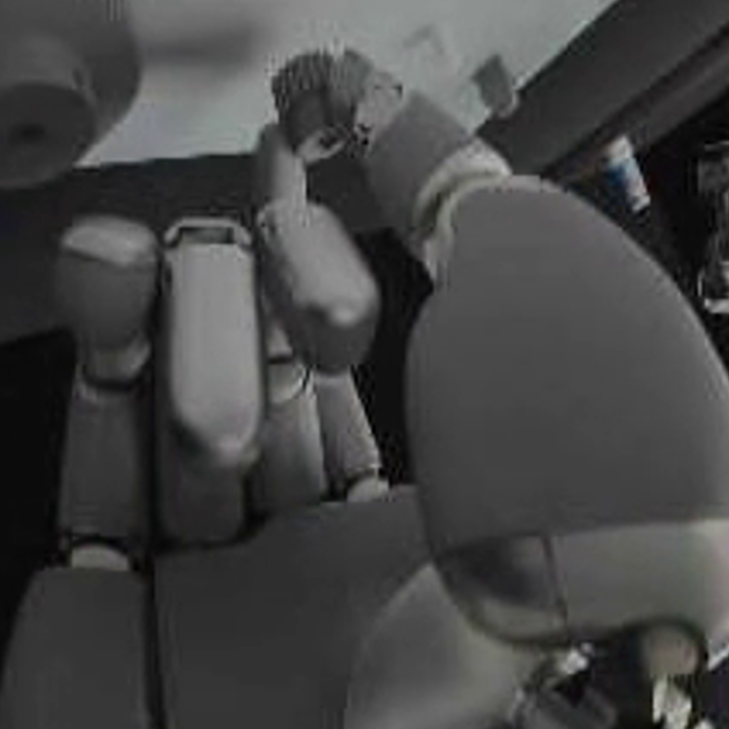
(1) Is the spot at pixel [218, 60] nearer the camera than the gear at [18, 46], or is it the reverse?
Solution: The gear at [18, 46].
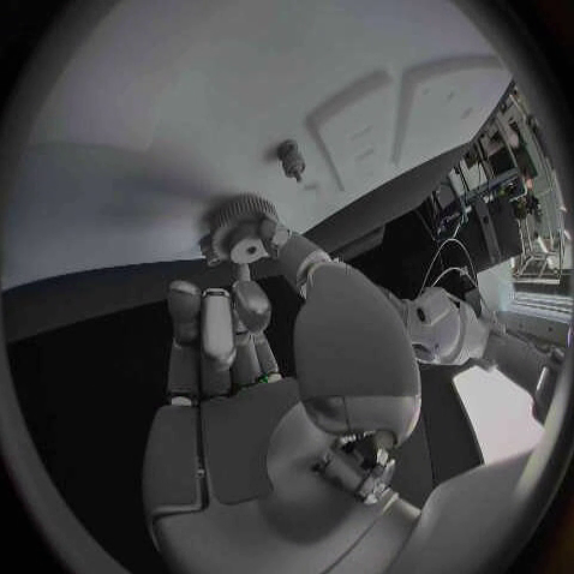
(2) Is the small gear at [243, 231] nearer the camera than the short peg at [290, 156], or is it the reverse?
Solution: The short peg.
